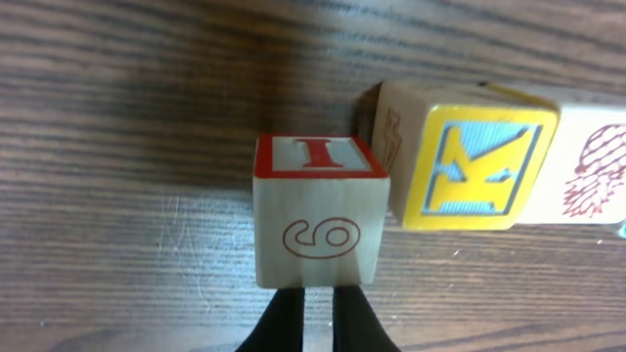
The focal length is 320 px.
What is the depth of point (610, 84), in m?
0.097
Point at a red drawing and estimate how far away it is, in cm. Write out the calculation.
Location: (339, 229)
Edge pixels: (283, 242), (360, 235)
Apparent span = √((360 − 283)² + (242 − 235)²) = 77 px
True span ≈ 1.7 cm
Distance from the camera = focal length × true span / apparent span = 320 × 1.7 / 77 = 7.1 cm
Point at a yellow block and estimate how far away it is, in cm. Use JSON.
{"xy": [485, 142], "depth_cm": 6.6}
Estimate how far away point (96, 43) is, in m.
0.077
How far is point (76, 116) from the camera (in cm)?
8.3
